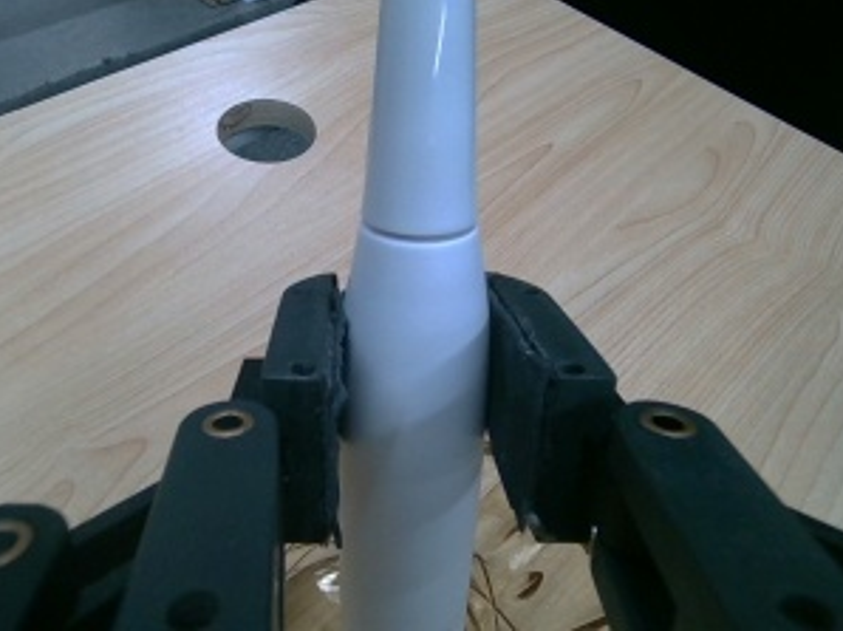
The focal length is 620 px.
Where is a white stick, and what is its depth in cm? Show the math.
Location: (417, 284)
Edge pixels: (349, 289), (485, 293)
Size in pixels = √((485 - 349)² + (293 - 289)²) = 136 px
Actual size ≈ 2.0 cm
Depth = focal length × actual size / size in pixels = 620 × 2.0 / 136 = 9.1 cm
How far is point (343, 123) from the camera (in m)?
0.318
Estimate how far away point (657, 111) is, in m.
0.351
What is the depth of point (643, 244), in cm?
28.5
